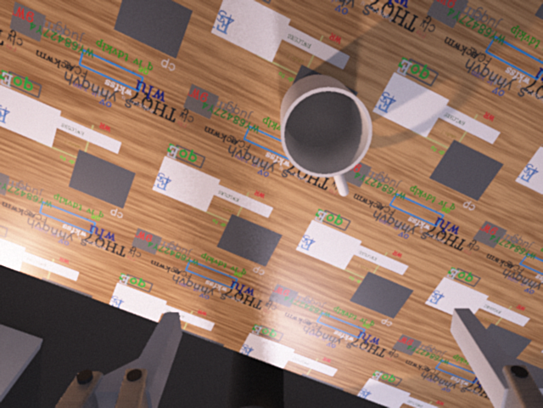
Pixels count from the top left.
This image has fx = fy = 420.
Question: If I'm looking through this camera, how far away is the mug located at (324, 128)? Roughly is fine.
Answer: 46cm

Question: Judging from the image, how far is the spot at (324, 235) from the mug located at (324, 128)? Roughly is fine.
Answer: 13cm

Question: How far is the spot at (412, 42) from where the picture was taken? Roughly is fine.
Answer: 42cm

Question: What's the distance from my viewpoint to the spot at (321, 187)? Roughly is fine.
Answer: 49cm

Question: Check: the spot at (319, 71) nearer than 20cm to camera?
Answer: nope

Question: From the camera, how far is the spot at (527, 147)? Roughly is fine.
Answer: 46cm

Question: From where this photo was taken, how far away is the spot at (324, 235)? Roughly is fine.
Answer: 51cm

